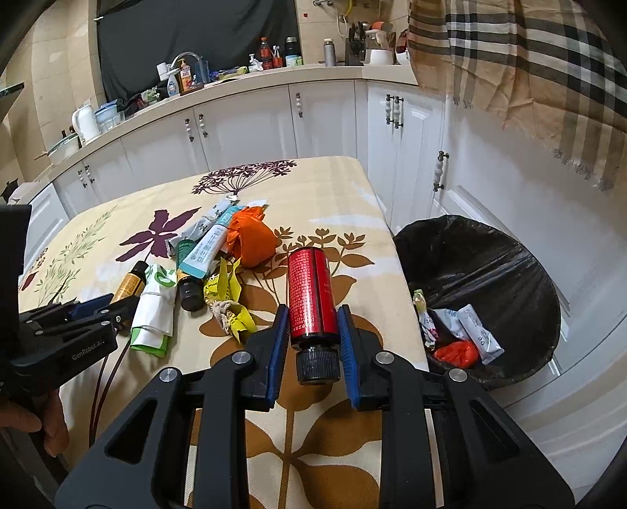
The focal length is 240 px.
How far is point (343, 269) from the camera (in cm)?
18.8
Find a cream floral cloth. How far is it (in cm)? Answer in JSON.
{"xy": [314, 453], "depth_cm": 9.4}
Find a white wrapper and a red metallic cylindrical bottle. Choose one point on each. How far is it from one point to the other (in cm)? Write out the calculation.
White wrapper: pixel (488, 349), depth ≈ 26.6 cm
Red metallic cylindrical bottle: pixel (310, 296), depth ≈ 11.3 cm
Gap across the image ≈ 28.5 cm
Depth gap = 26.6 − 11.3 = 15.3 cm
Distance = √(gap across the image² + depth gap²) = √(28.5² + 15.3²) = 32.3 cm
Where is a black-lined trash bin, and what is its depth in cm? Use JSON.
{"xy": [460, 260], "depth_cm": 36.0}
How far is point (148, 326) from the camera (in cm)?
13.5
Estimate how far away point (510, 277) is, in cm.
28.5
